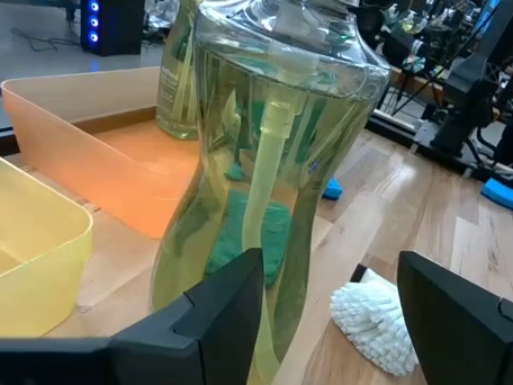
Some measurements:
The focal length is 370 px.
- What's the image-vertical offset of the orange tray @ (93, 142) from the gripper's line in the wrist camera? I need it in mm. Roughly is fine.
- 6mm up
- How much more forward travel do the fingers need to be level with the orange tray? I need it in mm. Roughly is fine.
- 179mm
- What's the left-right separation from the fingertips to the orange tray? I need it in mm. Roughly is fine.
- 172mm to the left
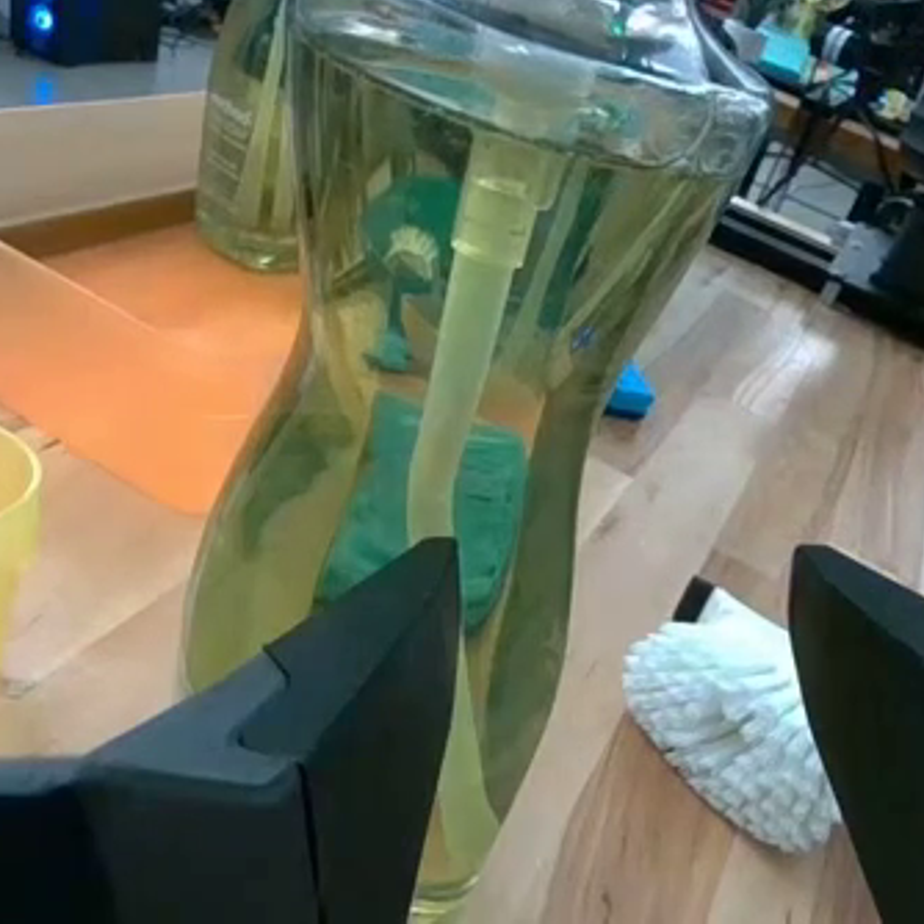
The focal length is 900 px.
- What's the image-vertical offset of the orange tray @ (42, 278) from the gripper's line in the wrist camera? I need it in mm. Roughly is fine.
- 6mm up
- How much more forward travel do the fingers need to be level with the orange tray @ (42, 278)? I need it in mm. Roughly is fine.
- 179mm
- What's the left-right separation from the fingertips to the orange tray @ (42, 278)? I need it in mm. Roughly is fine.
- 172mm to the left
